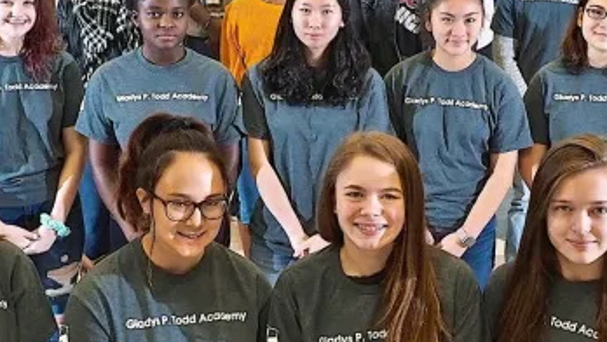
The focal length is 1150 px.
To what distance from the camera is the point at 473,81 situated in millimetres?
3464

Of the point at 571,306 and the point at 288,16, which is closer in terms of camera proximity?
the point at 571,306

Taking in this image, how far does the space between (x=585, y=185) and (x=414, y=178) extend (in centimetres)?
32

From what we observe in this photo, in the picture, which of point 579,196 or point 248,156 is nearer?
point 579,196

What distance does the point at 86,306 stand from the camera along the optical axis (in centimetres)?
218

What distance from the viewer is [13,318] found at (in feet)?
7.57

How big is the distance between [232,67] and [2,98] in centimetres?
105

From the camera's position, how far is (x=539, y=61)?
181 inches

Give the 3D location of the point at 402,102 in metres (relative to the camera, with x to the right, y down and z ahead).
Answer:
(0.30, -0.21, 3.53)

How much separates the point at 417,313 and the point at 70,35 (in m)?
2.61

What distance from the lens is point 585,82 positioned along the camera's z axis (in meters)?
3.53

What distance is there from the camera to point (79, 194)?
3.68 metres

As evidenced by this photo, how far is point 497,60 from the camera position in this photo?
4.73 meters

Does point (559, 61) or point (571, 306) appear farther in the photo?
point (559, 61)

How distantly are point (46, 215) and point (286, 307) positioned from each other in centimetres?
140

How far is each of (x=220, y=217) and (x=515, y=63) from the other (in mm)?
2743

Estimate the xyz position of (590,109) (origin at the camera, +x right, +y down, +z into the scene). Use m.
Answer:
(0.86, -0.19, 3.52)

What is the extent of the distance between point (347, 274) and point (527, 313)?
1.15ft

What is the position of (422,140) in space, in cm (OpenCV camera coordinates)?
(36, -9, 349)

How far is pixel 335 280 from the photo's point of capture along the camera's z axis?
2255mm

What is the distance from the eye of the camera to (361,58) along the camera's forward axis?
3406mm
